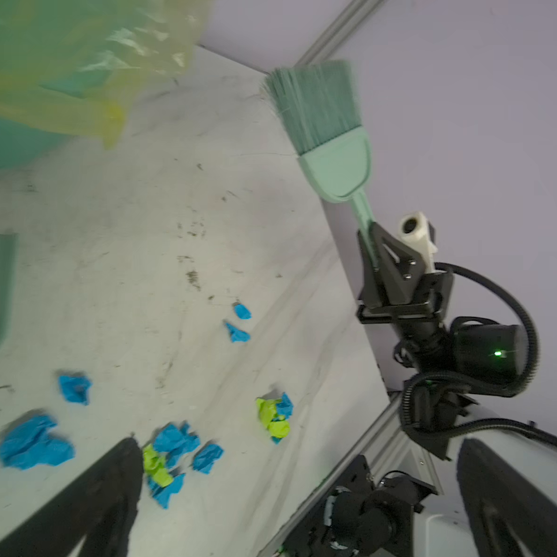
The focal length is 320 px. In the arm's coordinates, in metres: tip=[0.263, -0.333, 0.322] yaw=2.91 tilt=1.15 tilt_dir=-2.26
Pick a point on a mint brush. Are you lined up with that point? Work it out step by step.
Mint brush: at (325, 137)
Spot straight below the gripper: (63, 463)
Offset right in the picture ≈ 0.074 m
Offset up in the picture ≈ 0.234 m
Picture right, in the arm's axes = (cos(yaw), sin(yaw)) = (cos(2.91), sin(2.91)) = (-0.973, 0.230)
Picture up, in the arm's axes = (-sin(yaw), cos(yaw)) = (-0.230, -0.973)
Move = offset right * picture right + offset up * picture up = 0.074 * (-0.973, 0.230) + 0.234 * (-0.230, -0.973) = (-0.126, -0.211) m
Target = tip + move = (0.263, -0.333) + (-0.126, -0.211) = (0.137, -0.544) m
Length of the move = sqrt((-0.126)^2 + (-0.211)^2) = 0.246 m
Lined up (within 0.02 m)? 0.246 >= 0.02, so no
